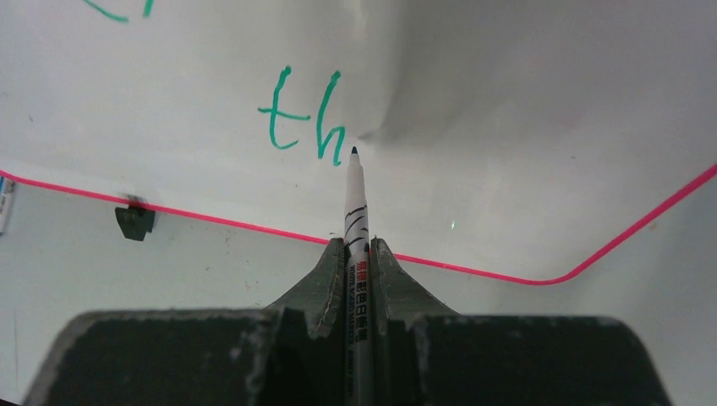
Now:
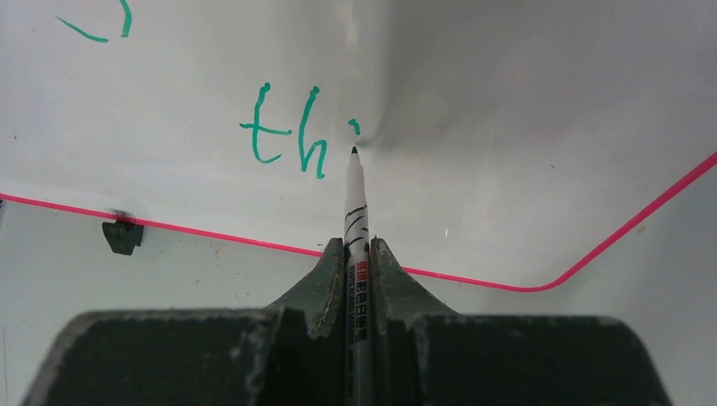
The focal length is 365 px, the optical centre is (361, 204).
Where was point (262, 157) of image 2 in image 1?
[279, 143]
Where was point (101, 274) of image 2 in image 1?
[112, 259]
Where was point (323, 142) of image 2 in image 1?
[341, 129]
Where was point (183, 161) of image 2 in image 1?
[198, 146]
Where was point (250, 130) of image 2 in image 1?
[268, 115]
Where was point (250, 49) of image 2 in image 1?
[272, 31]
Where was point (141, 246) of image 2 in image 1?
[153, 232]
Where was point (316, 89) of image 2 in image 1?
[338, 73]
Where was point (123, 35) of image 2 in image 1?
[145, 14]
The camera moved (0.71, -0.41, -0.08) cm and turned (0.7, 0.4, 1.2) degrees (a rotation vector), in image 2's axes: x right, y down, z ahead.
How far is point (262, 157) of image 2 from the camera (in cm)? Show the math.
Same point in image 1: (279, 143)
Lens distortion: small
Without the rotation = (279, 143) rotated by (-0.7, -0.4, -1.2) degrees = (275, 149)
Disparity in x = 275 - 262 = 13 px
Pixels from centre = 275 - 361 = -86 px
Depth = (focal length × move right - pixels from centre × move ahead) / disparity = (365 × 0.71 - (-86) × (-0.08)) / 13 = (259.15 - 6.88) / 13 = 252.27 / 13 = 19.4 cm
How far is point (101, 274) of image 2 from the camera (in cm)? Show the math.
Same point in image 1: (112, 259)
Lens distortion: small
Without the rotation = (112, 259) rotated by (-0.7, -0.4, -1.2) degrees = (109, 269)
Disparity in x = 109 - 101 = 8 px, too small to triangulate
Estimated depth ≈ 28.0 cm
